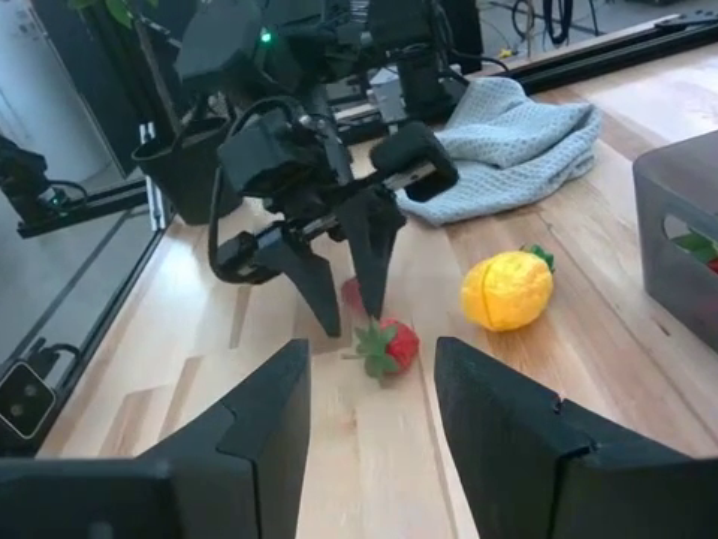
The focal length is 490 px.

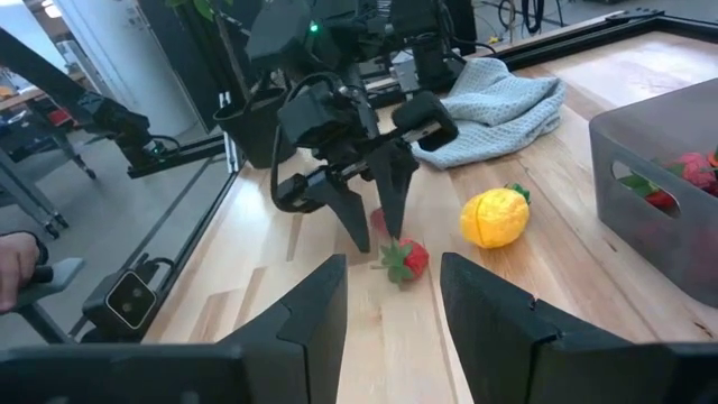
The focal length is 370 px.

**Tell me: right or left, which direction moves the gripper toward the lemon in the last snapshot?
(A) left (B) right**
B

